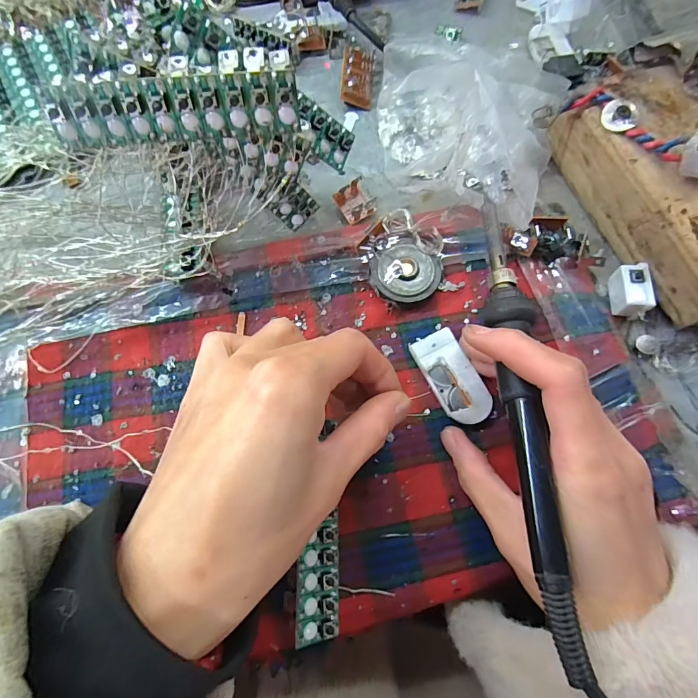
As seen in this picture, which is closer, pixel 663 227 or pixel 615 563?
pixel 615 563

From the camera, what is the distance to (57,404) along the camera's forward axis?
217 mm

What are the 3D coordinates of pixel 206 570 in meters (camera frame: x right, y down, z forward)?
(-0.038, 0.060, 0.110)

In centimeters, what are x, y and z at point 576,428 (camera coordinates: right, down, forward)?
(8.5, 3.0, 15.2)

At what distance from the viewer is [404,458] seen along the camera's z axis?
0.209 m

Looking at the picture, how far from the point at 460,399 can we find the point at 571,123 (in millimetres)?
174

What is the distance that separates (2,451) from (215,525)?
0.564 feet

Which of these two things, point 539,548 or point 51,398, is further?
point 51,398

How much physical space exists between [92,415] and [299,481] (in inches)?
5.98

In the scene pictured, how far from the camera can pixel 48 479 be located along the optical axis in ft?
0.681

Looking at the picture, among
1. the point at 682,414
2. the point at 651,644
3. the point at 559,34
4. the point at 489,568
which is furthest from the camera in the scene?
the point at 559,34

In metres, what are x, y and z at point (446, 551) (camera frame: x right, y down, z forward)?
(0.046, 0.096, 0.195)

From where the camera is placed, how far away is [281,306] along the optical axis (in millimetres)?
232

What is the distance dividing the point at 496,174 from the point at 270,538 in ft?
0.664

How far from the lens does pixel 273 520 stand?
118 millimetres

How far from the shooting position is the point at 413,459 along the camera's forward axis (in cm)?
20.9

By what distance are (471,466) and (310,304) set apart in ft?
0.393

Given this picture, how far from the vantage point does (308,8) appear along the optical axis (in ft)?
0.974

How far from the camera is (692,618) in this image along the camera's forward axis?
5.48 inches

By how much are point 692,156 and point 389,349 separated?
0.173 meters

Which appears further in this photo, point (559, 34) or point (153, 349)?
point (559, 34)

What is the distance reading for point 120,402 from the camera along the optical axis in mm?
218

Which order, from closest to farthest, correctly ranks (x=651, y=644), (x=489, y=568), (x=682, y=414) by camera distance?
(x=651, y=644) < (x=489, y=568) < (x=682, y=414)
